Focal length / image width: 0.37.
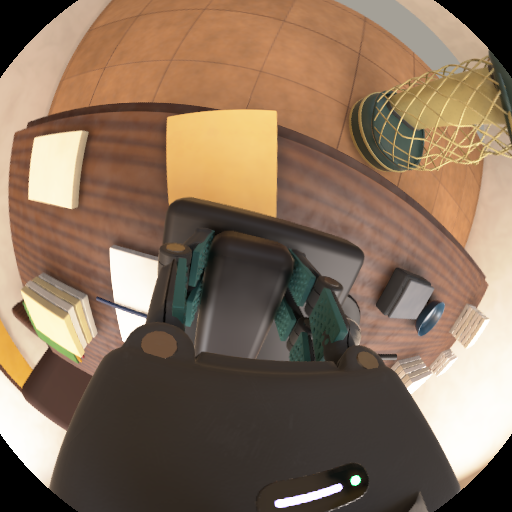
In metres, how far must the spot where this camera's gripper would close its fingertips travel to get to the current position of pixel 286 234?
0.046

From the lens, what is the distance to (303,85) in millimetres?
795

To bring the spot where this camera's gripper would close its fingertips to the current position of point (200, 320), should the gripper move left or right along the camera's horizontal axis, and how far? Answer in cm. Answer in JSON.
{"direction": "left", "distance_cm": 3.1}

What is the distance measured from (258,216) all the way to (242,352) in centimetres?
10.5

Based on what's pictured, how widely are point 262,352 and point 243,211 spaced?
144mm

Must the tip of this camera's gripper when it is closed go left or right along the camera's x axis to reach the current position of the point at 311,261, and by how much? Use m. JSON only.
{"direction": "right", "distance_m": 0.052}

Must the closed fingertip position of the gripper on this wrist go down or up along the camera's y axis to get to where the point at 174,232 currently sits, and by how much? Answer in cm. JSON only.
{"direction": "up", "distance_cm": 3.4}

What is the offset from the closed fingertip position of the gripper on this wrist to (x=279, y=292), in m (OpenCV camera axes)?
(0.022, 0.006, -0.014)

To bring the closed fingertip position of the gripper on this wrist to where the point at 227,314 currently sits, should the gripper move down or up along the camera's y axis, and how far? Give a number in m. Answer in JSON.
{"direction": "down", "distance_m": 0.021}

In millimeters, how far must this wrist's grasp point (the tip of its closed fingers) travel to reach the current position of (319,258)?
63

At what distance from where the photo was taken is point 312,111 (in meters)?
0.871

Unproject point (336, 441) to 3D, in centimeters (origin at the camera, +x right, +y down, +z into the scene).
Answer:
(1.4, 3.2, 1.9)

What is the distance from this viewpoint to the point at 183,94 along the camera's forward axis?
0.768 meters

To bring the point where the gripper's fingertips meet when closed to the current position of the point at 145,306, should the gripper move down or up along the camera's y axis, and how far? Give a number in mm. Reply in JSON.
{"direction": "down", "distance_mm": 91}

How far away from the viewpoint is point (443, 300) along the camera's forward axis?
483 millimetres

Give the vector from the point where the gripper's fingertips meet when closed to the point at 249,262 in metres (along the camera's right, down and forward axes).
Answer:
(0.004, -0.013, -0.023)

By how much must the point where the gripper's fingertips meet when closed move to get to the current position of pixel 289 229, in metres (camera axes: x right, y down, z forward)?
(0.033, -0.037, 0.012)

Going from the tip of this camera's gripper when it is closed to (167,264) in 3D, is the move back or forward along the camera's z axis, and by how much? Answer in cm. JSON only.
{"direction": "back", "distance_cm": 5.2}

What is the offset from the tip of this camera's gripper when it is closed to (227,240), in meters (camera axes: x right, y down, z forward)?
(-0.008, -0.025, -0.023)

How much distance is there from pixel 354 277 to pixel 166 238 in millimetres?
164
